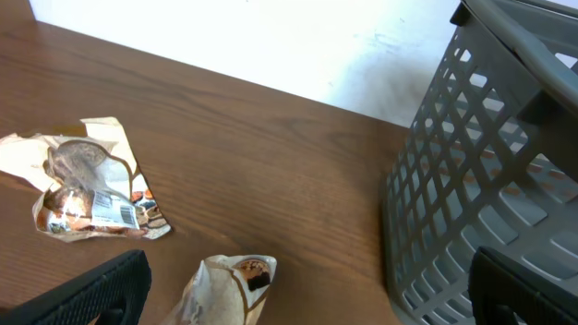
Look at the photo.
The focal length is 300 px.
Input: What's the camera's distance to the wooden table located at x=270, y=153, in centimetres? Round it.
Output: 47
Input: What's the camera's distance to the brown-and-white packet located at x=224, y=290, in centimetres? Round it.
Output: 27
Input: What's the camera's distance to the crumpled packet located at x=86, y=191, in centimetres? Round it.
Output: 29
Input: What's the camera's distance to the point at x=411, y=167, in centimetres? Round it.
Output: 34
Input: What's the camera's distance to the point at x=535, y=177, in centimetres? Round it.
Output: 16
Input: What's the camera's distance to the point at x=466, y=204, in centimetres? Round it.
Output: 21
